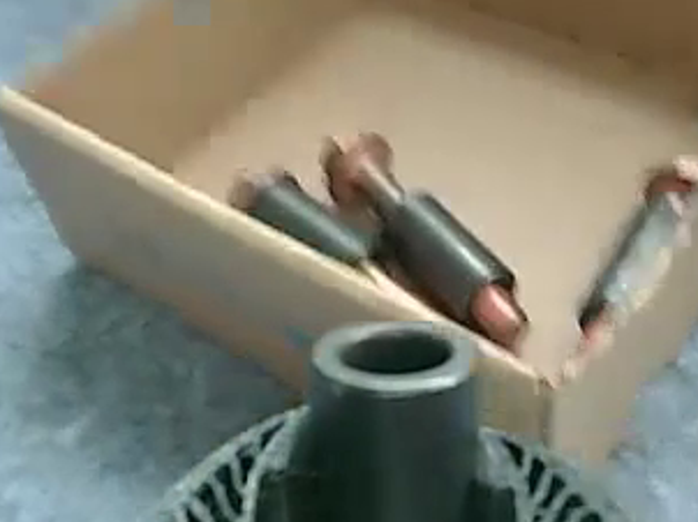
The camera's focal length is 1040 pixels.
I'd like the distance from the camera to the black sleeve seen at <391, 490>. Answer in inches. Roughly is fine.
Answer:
4
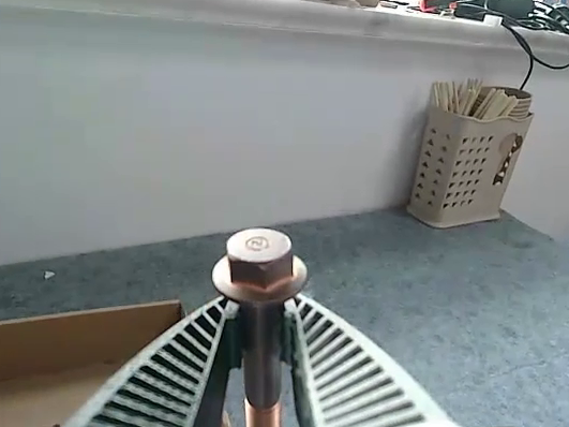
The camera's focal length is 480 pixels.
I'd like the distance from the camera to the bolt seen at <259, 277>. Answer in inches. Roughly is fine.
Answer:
5
